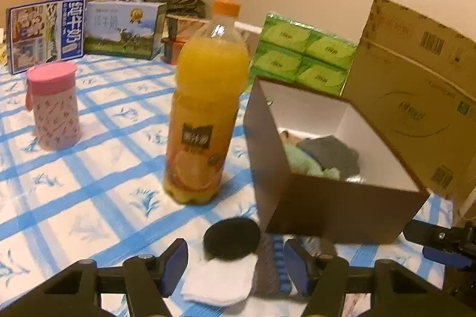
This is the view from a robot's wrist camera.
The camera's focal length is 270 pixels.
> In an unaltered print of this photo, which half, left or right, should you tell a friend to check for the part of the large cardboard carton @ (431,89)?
right
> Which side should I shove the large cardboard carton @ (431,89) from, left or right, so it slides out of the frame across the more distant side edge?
right
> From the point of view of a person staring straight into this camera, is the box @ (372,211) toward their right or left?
left
